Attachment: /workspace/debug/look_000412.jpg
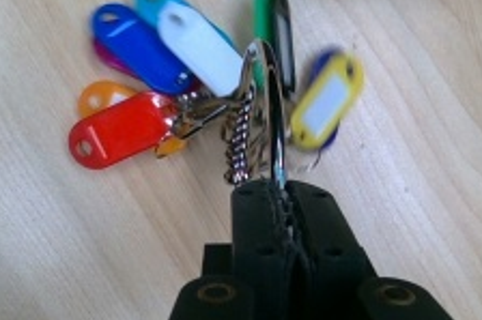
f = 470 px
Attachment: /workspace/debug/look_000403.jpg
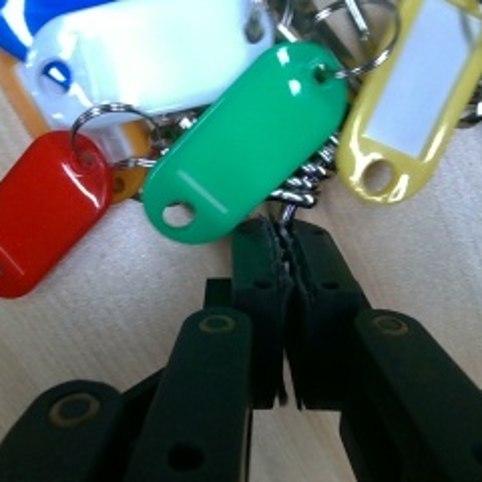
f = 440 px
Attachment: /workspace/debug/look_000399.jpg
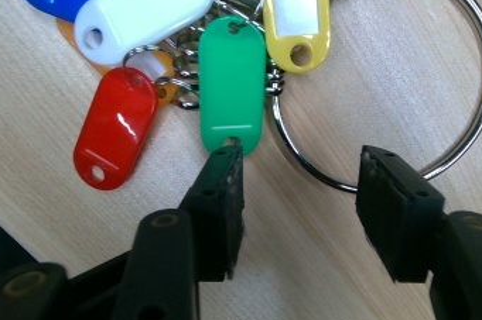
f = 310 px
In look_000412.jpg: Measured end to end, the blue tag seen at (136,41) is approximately 5 cm.
